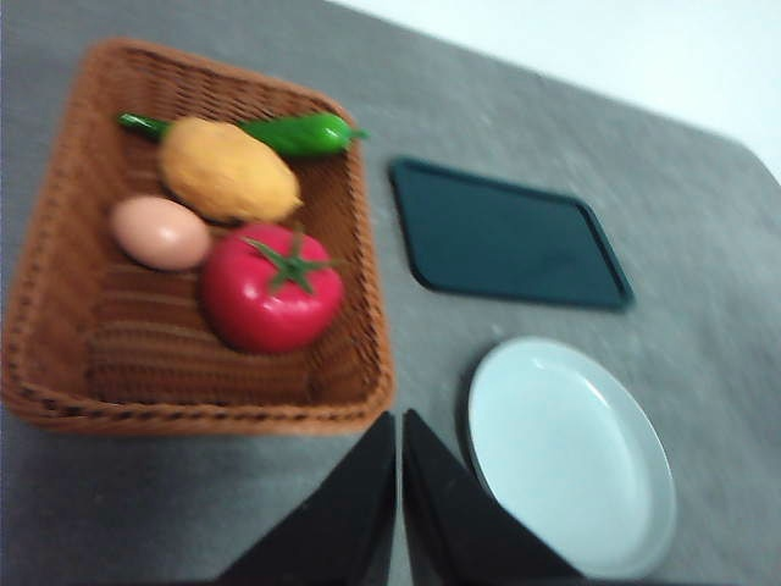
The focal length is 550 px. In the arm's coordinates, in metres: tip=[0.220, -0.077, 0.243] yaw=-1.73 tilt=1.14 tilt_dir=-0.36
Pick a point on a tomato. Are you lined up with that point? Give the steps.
Tomato: pixel (272, 289)
Going straight down, the gripper lands: below the picture
Gap right in the picture ≈ -0.020 m
Gap up in the picture ≈ 0.151 m
Picture right, in the arm's axes = (cos(yaw), sin(yaw)) = (cos(-1.73), sin(-1.73)) = (-0.159, -0.987)
Picture up, in the arm's axes = (-sin(yaw), cos(yaw)) = (0.987, -0.159)
Move = gap right × picture right + gap up × picture up = -0.020 × (-0.159, -0.987) + 0.151 × (0.987, -0.159) = (0.152, -0.004) m
Target = tip + move = (0.220, -0.077) + (0.152, -0.004) = (0.372, -0.081) m
Length of the move = √(0.152² + (-0.004)²) = 0.152 m
Lined up (within 0.02 m)? 0.152 ≥ 0.02, so no
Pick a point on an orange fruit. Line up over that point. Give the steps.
Orange fruit: pixel (227, 183)
Going straight down, the gripper lands: below the picture
Gap right in the picture ≈ -0.061 m
Gap up in the picture ≈ 0.238 m
Picture right, in the arm's axes = (cos(yaw), sin(yaw)) = (cos(-1.73), sin(-1.73)) = (-0.159, -0.987)
Picture up, in the arm's axes = (-sin(yaw), cos(yaw)) = (0.987, -0.159)
Move = gap right × picture right + gap up × picture up = -0.061 × (-0.159, -0.987) + 0.238 × (0.987, -0.159) = (0.245, 0.022) m
Target = tip + move = (0.220, -0.077) + (0.245, 0.022) = (0.465, -0.055) m
Length of the move = √(0.245² + 0.022²) = 0.246 m
Lined up already (within 0.02 m)? 0.246 ≥ 0.02, so no
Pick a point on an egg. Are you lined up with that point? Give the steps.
Egg: pixel (161, 233)
Going straight down, the gripper lands: below the picture
Gap right in the picture ≈ -0.088 m
Gap up in the picture ≈ 0.195 m
Picture right, in the arm's axes = (cos(yaw), sin(yaw)) = (cos(-1.73), sin(-1.73)) = (-0.159, -0.987)
Picture up, in the arm's axes = (-sin(yaw), cos(yaw)) = (0.987, -0.159)
Move = gap right × picture right + gap up × picture up = -0.088 × (-0.159, -0.987) + 0.195 × (0.987, -0.159) = (0.206, 0.056) m
Target = tip + move = (0.220, -0.077) + (0.206, 0.056) = (0.426, -0.021) m
Length of the move = √(0.206² + 0.056²) = 0.213 m
Lined up (within 0.02 m)? 0.213 ≥ 0.02, so no
